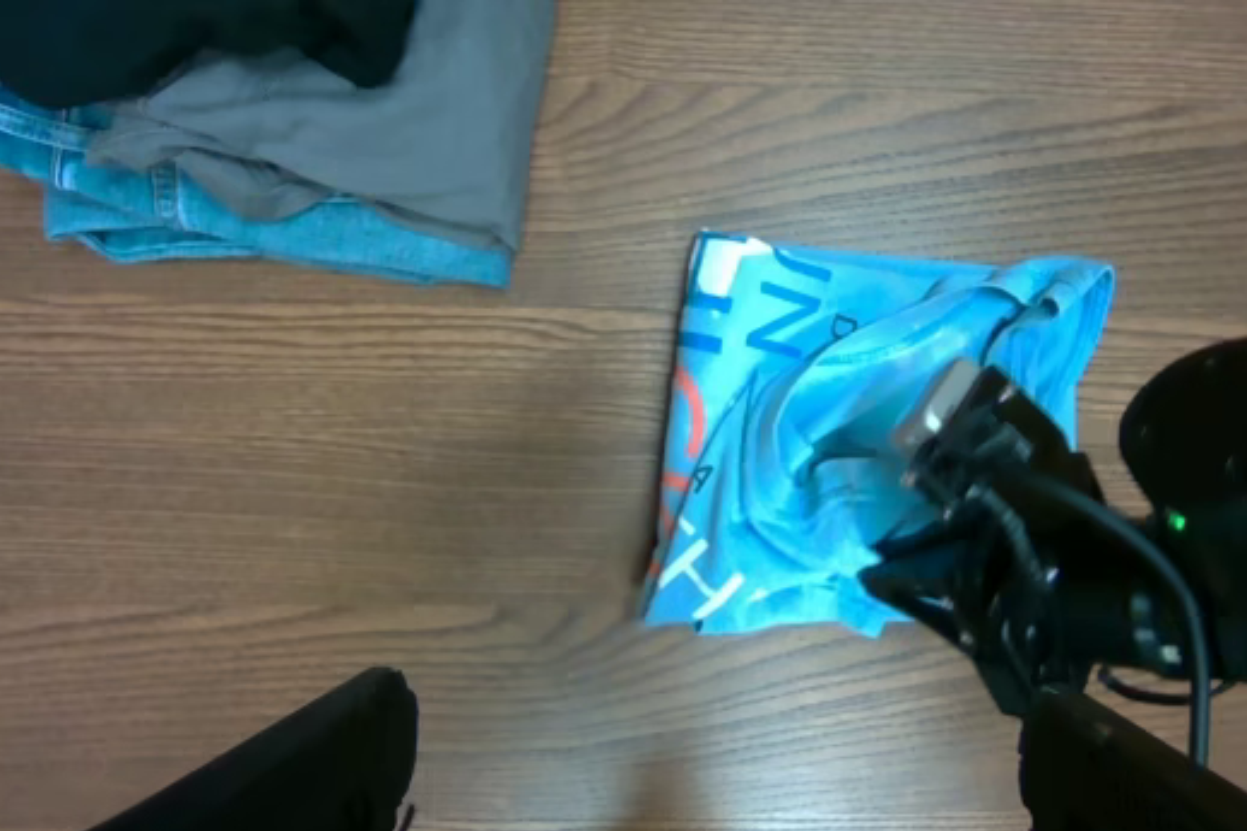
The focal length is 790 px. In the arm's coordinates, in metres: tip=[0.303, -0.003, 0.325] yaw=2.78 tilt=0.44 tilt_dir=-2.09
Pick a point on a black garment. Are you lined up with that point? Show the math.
Black garment: pixel (78, 51)
Spot straight below the gripper: (678, 493)
Offset right in the picture ≈ -0.234 m
Offset up in the picture ≈ 0.177 m
Picture right, in the arm's axes = (cos(yaw), sin(yaw)) = (cos(2.78), sin(2.78)) = (-0.935, 0.354)
Picture up, in the arm's axes = (-sin(yaw), cos(yaw)) = (-0.354, -0.935)
Move = offset right × picture right + offset up × picture up = -0.234 × (-0.935, 0.354) + 0.177 × (-0.354, -0.935) = (0.156, -0.248) m
Target = tip + move = (0.303, -0.003) + (0.156, -0.248) = (0.459, -0.251) m
Distance to move = √(0.156² + (-0.248)²) = 0.293 m
Lined up (within 0.02 m)? 0.293 ≥ 0.02, so no
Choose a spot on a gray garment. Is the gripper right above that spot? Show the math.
Gray garment: pixel (280, 136)
Spot straight below the gripper: (678, 493)
Offset right in the picture ≈ -0.176 m
Offset up in the picture ≈ 0.159 m
Picture right, in the arm's axes = (cos(yaw), sin(yaw)) = (cos(2.78), sin(2.78)) = (-0.935, 0.354)
Picture up, in the arm's axes = (-sin(yaw), cos(yaw)) = (-0.354, -0.935)
Move = offset right × picture right + offset up × picture up = -0.176 × (-0.935, 0.354) + 0.159 × (-0.354, -0.935) = (0.108, -0.211) m
Target = tip + move = (0.303, -0.003) + (0.108, -0.211) = (0.411, -0.214) m
Distance to move = √(0.108² + (-0.211)²) = 0.237 m
Lined up (within 0.02 m)? 0.237 ≥ 0.02, so no
